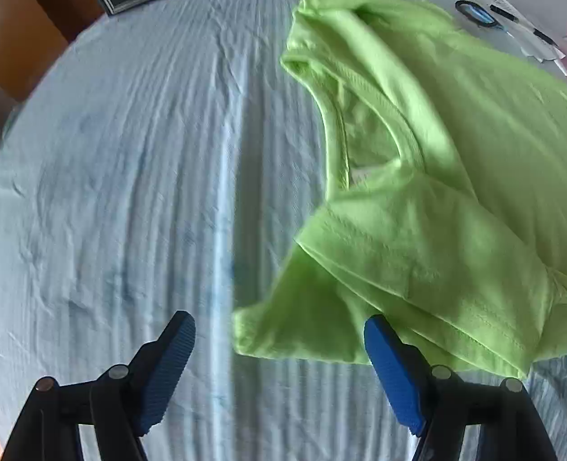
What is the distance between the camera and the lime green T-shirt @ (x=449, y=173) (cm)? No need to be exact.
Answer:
The lime green T-shirt @ (x=449, y=173) sits about 15 cm away.
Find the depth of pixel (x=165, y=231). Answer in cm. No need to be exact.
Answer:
16 cm, roughly.
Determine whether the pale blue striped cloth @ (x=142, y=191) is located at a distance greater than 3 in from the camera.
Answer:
Yes
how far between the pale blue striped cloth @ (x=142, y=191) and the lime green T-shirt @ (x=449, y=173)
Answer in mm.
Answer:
roughly 202 mm
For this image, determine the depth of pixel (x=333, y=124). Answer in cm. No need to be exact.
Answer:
17 cm or so.
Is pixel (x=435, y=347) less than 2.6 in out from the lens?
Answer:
No
